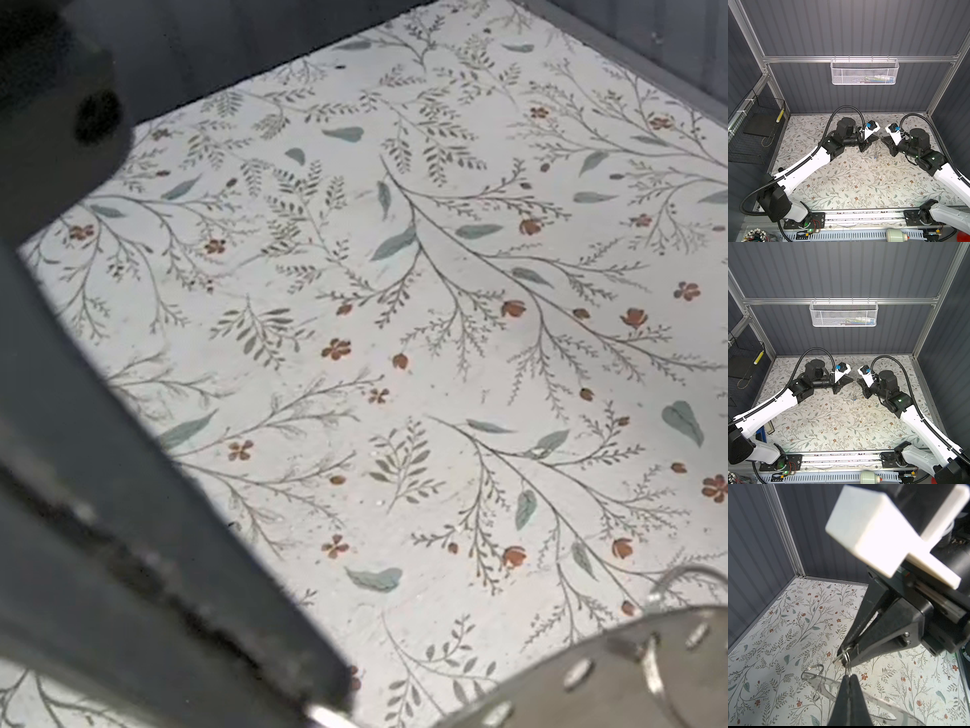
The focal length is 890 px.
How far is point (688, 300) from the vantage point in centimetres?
52.2

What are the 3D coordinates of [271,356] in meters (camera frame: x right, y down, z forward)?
(-0.046, -0.003, 0.561)

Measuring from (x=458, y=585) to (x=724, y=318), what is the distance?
22.3 centimetres

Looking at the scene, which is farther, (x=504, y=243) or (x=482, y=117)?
(x=482, y=117)

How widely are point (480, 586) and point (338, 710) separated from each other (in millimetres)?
363

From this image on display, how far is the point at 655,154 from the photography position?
62.4 centimetres

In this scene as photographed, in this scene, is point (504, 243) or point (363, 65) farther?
point (363, 65)

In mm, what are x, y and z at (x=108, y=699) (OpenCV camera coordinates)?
(-18, 24, 76)

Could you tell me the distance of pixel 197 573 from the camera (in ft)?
0.247

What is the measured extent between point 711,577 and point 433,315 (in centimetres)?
23.2

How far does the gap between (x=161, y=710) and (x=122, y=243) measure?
23.83 inches

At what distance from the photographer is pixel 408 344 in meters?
0.546

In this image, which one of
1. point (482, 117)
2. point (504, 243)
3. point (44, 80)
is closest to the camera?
point (44, 80)

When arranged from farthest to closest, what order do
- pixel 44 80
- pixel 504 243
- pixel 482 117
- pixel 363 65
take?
pixel 363 65, pixel 482 117, pixel 504 243, pixel 44 80

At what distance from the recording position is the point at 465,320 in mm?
550

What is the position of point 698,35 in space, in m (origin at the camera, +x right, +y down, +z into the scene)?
(0.264, -0.248, 0.682)

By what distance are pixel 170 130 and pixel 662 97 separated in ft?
1.199

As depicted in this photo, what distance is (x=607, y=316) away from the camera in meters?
0.528

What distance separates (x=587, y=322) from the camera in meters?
0.529

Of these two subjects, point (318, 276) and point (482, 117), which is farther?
point (482, 117)

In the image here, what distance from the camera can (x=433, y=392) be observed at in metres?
0.516

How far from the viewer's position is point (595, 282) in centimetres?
54.8

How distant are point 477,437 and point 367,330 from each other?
107 millimetres
